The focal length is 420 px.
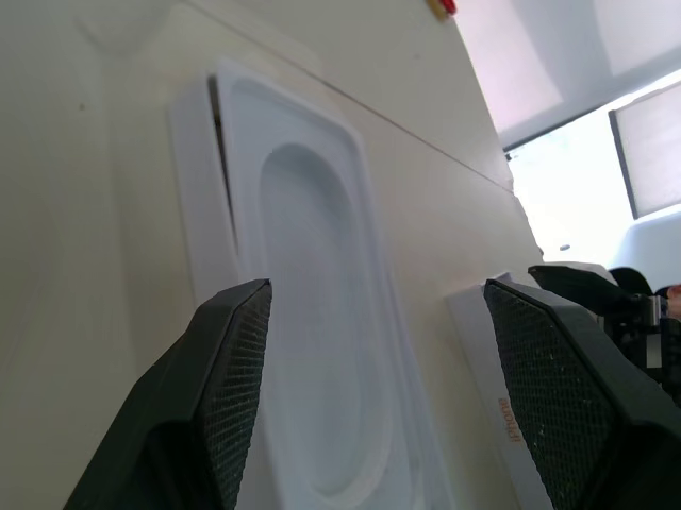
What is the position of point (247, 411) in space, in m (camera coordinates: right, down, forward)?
(-0.018, 0.030, 0.079)

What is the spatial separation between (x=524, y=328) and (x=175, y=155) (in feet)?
0.416

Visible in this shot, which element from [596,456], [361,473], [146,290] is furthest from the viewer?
[361,473]

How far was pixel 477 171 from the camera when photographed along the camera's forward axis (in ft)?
1.923

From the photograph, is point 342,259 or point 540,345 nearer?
point 540,345

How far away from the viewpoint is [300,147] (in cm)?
19.3

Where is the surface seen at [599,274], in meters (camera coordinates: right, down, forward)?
(0.158, 0.012, 0.256)

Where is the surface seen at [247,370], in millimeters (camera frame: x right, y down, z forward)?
(-18, 22, 80)

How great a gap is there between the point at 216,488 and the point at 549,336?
2.34 inches

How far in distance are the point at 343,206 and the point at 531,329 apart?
14.6cm

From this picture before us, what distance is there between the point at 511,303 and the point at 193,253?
0.329 ft

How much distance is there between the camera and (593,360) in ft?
0.207

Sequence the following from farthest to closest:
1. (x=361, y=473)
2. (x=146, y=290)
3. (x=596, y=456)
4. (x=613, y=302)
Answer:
(x=613, y=302) > (x=361, y=473) > (x=146, y=290) > (x=596, y=456)

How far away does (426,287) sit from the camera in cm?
30.7

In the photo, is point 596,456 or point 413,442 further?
point 413,442

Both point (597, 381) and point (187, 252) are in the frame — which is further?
point (187, 252)

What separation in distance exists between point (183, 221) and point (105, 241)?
2.7cm

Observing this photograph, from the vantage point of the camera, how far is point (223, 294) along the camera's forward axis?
8.5 cm

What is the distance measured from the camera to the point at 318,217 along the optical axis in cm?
20.3

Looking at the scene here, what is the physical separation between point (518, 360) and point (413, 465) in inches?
5.35

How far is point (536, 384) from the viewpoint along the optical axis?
0.250 ft

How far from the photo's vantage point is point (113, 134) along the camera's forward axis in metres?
0.136

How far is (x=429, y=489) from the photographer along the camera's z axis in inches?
7.89
